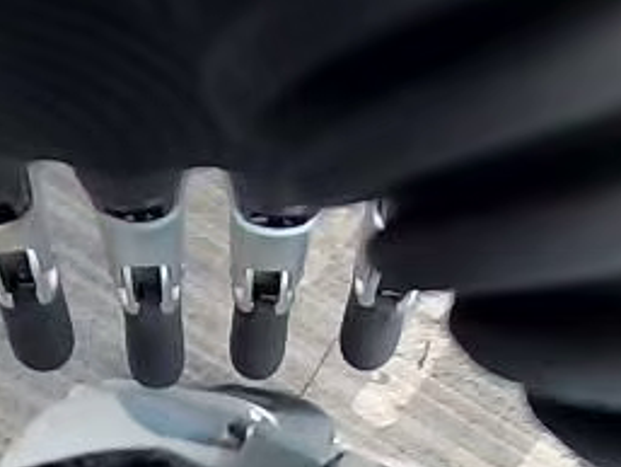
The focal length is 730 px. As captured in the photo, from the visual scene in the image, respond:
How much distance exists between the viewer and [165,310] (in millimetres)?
182

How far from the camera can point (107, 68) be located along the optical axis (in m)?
0.078

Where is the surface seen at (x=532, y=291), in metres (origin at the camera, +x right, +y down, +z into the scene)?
(0.021, 0.006, 0.071)

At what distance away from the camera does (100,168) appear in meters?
0.095

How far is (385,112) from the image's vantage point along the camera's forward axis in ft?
0.222

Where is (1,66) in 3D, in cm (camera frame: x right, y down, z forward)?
(-3.2, -1.7, 7.9)

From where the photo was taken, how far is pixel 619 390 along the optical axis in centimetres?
6.9

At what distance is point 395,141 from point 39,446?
0.261ft

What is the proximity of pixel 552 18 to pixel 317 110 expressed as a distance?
22 millimetres

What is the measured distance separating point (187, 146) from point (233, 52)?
0.019 m

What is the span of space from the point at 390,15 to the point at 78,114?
0.129ft

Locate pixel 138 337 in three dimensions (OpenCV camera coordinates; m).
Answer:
(-0.045, 0.027, 0.187)

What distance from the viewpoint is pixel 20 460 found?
0.355ft

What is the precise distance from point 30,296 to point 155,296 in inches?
1.24

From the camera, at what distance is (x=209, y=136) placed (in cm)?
8.7

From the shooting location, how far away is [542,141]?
0.210ft

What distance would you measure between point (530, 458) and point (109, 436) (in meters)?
0.643

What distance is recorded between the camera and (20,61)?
0.258 feet
